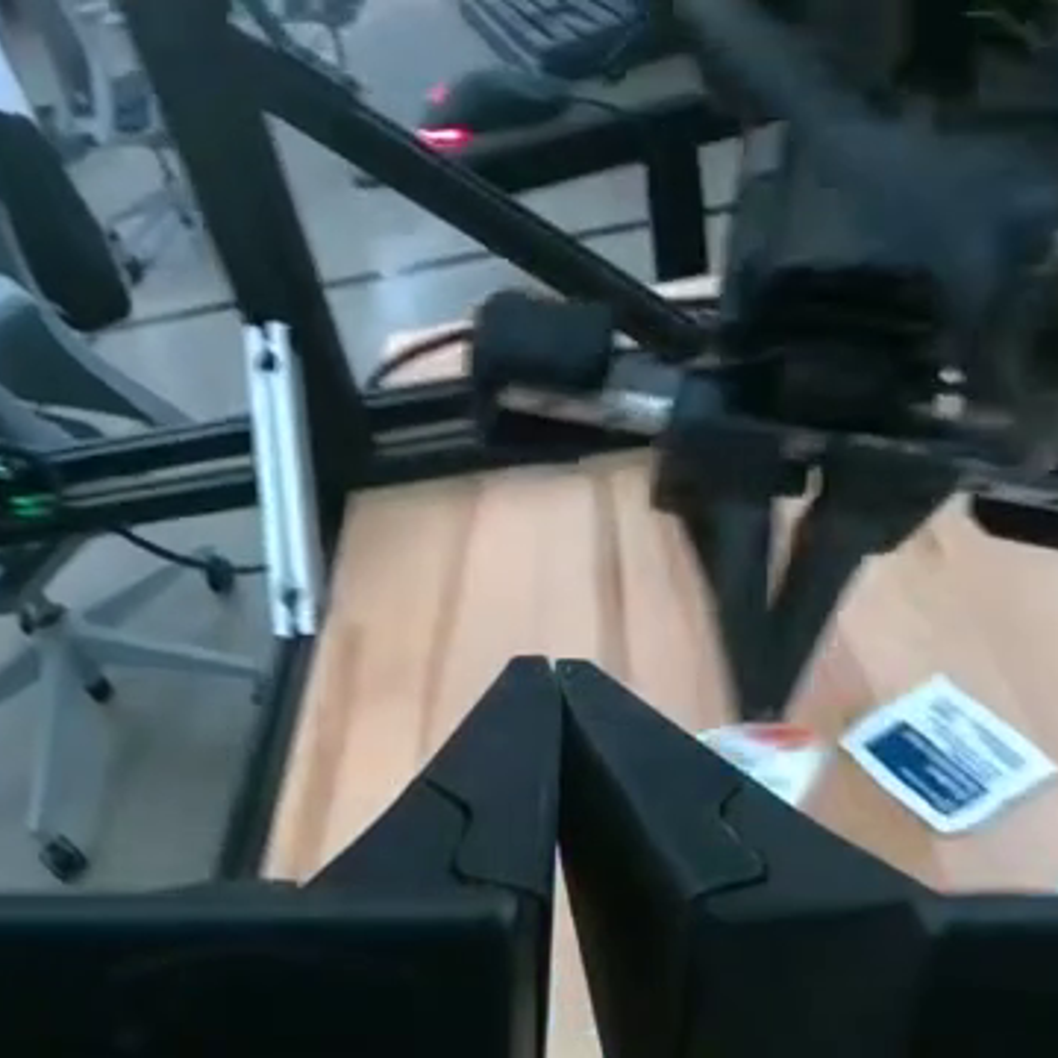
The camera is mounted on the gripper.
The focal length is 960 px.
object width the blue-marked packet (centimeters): 5
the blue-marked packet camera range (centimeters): 33
